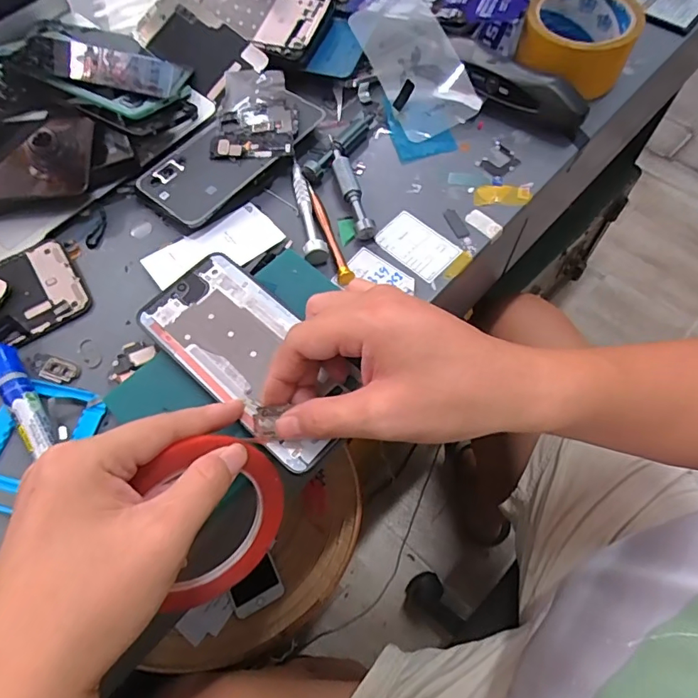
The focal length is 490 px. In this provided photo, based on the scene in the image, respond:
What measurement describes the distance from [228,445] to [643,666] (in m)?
0.246

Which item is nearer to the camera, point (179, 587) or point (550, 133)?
point (179, 587)

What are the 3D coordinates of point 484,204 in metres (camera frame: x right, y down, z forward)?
(0.110, -0.116, 0.394)

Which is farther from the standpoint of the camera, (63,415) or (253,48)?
(253,48)

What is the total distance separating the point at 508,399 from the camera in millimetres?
243

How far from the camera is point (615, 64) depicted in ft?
1.361

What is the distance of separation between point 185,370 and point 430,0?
408 mm

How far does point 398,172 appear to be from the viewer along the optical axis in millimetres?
413

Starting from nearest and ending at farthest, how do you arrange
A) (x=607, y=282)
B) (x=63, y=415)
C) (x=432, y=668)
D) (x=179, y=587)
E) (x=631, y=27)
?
(x=179, y=587), (x=63, y=415), (x=631, y=27), (x=432, y=668), (x=607, y=282)

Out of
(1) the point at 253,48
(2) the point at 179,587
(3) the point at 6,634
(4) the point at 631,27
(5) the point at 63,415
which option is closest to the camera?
(3) the point at 6,634

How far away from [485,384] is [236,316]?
0.175 m

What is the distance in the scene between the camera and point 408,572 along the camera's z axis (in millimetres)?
946

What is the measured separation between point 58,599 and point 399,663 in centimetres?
42.2

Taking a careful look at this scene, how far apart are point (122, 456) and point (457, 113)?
1.257 feet

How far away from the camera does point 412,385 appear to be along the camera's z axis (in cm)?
23.7

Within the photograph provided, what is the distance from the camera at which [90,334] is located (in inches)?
13.96

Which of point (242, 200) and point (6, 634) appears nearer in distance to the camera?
point (6, 634)

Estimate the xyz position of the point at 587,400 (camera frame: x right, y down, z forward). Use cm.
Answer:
(13.0, 2.8, 26.6)

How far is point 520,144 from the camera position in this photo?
41.8 cm

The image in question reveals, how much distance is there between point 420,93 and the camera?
0.432m

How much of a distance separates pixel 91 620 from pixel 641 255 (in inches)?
54.85

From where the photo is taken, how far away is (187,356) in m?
0.319

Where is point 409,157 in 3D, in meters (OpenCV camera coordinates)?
(0.052, -0.164, 0.416)
